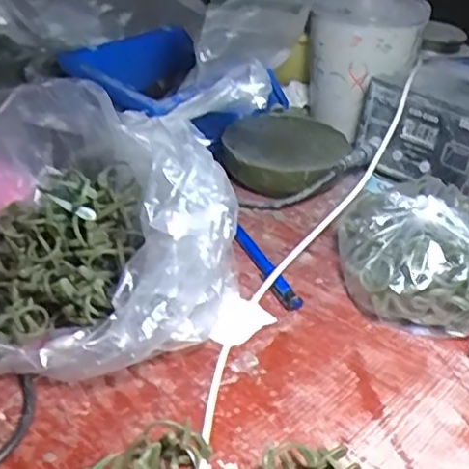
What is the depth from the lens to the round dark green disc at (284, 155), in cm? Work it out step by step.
Edges: (218, 154), (349, 153)
Real span across the line of sight ≈ 11.5 cm
Apparent span = √((349 - 218)² + (154 - 153)²) = 131 px
Focal length ≈ 620 px
Depth = focal length × real span / apparent span = 620 × 11.5 / 131 = 54.4 cm
